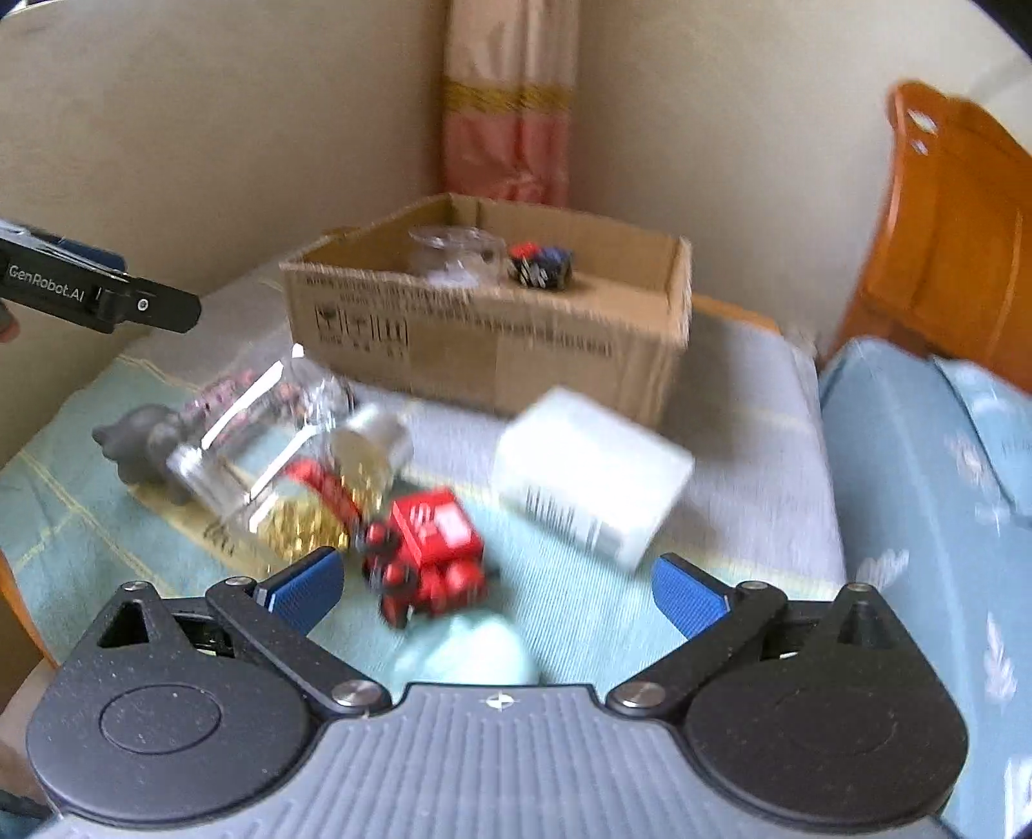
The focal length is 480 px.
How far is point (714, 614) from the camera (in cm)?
9.6
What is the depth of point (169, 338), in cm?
34.4
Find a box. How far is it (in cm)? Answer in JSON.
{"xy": [611, 339], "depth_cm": 23.8}
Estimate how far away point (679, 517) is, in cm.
24.9
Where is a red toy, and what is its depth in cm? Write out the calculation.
Pixel: (424, 560)
Edges: (365, 576), (479, 536)
Size in pixels = √((479 - 365)² + (576 - 536)²) = 121 px
Actual size ≈ 5.0 cm
Depth = focal length · actual size / size in pixels = 480 · 5.0 / 121 = 19.8 cm
